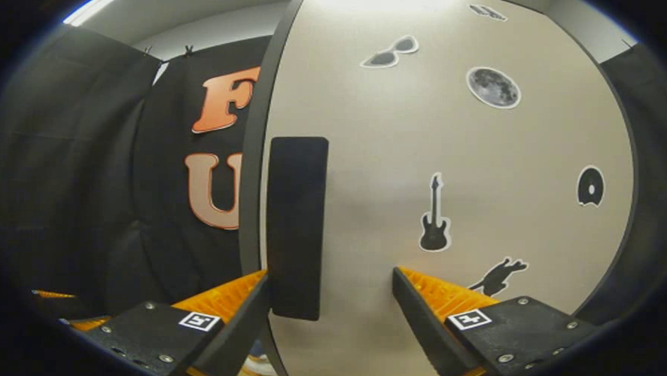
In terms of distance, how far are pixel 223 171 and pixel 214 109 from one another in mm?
273

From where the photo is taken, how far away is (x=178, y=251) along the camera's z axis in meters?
0.80

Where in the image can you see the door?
(453, 151)

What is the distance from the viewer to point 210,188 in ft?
2.36

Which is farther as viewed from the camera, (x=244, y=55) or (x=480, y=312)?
(x=244, y=55)

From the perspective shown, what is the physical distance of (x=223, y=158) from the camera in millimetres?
716

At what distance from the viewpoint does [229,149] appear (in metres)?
0.73

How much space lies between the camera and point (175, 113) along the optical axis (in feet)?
2.49

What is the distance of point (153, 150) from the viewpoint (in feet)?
2.40

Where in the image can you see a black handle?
[296, 225]

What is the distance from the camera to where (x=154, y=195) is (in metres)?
0.75

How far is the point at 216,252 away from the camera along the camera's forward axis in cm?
75.9

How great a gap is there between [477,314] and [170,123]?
1.11 m

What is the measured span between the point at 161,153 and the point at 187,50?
0.64 m

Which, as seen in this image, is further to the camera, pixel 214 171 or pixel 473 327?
pixel 214 171

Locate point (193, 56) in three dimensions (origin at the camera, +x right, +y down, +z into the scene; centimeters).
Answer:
(-69.6, -74.4, 74.5)

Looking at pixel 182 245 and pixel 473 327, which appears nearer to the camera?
pixel 473 327

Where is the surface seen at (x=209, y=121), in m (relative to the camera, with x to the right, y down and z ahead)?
(-0.459, -0.281, 0.716)

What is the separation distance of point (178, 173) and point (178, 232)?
0.951ft
